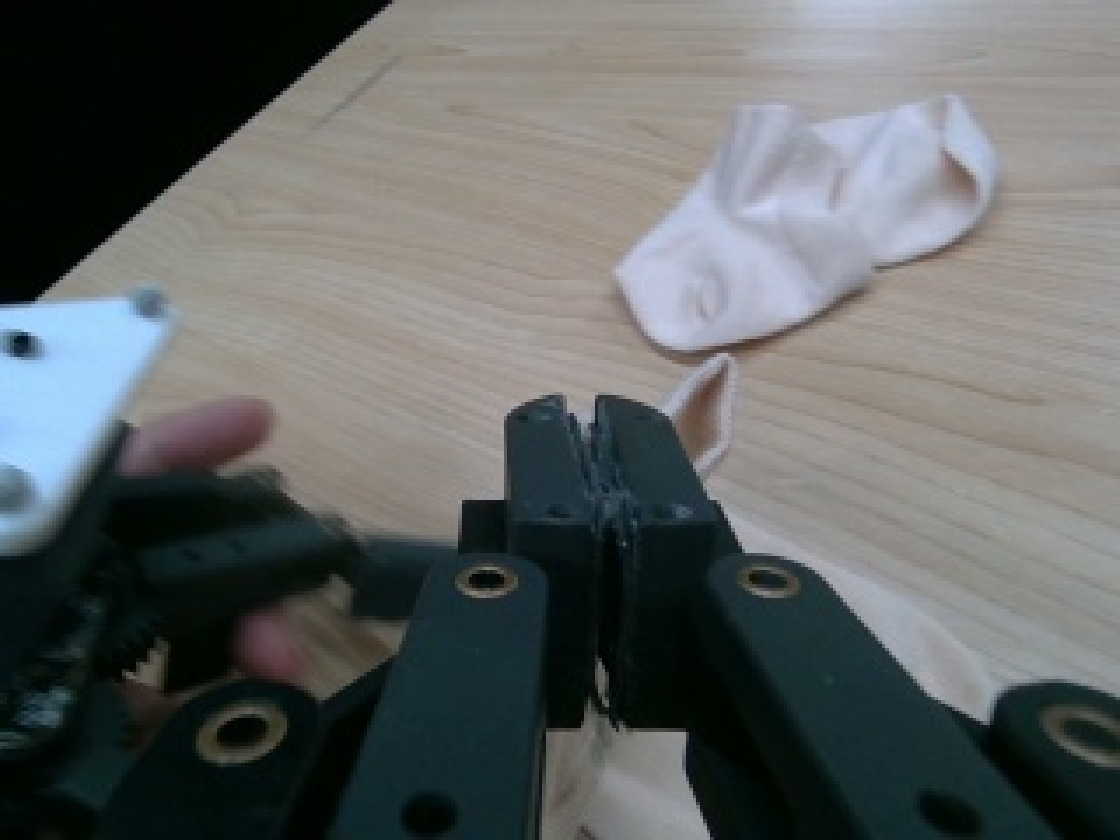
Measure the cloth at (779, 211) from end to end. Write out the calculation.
Real size ≈ 13.7 cm
Endpoints: (623, 296), (968, 110)
Size in pixels = √((968 − 623)² + (296 − 110)²) = 392 px
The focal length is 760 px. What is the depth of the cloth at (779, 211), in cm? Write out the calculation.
Depth = focal length × real size ÷ size in pixels = 760 × 13.7 ÷ 392 = 26.6 cm
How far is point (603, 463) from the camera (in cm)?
9.3
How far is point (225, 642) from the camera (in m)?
0.173
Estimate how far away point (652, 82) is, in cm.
35.4
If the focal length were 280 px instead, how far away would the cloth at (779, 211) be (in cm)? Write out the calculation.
Depth = focal length × real size ÷ size in pixels = 280 × 13.7 ÷ 392 = 9.8 cm
